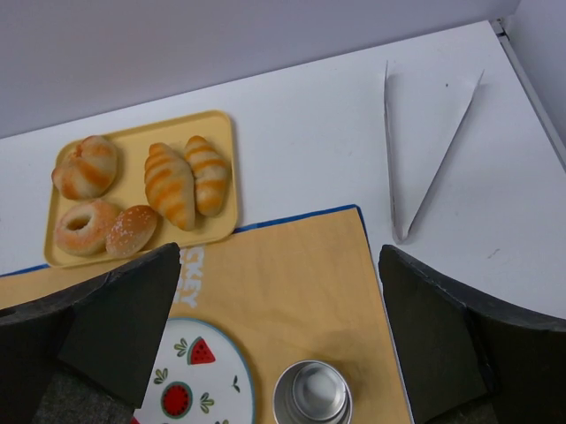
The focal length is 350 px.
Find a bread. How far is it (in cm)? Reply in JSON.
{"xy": [170, 181], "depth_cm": 46.4}
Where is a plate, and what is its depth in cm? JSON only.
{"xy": [199, 384], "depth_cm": 42.2}
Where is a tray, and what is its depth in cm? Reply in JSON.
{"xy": [210, 124], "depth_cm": 56.1}
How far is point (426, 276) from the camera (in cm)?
10.4
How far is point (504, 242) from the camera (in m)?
0.427
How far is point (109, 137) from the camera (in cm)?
58.5
